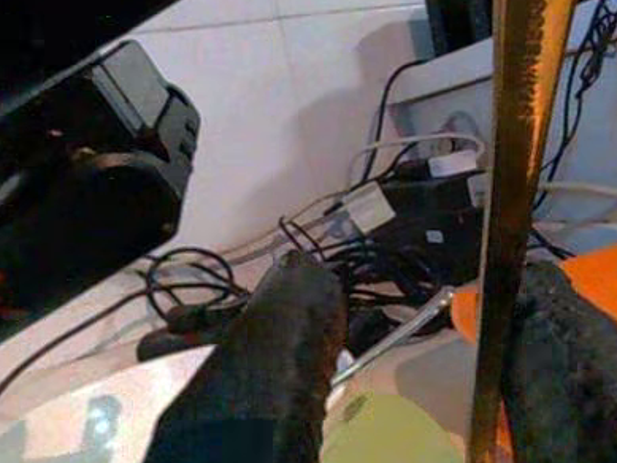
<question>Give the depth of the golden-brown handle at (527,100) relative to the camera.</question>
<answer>Approx. 0.065 metres</answer>
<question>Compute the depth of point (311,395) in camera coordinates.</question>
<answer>Approx. 0.071 metres</answer>
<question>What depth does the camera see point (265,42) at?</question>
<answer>Approx. 0.761 metres</answer>
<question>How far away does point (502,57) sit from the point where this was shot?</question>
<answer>Approx. 0.064 metres</answer>
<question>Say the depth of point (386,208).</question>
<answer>Approx. 0.652 metres</answer>
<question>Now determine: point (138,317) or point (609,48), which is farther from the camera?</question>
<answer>Point (138,317)</answer>
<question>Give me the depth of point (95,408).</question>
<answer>Approx. 0.334 metres</answer>
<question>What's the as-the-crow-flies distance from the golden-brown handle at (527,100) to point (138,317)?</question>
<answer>Approx. 0.691 metres</answer>
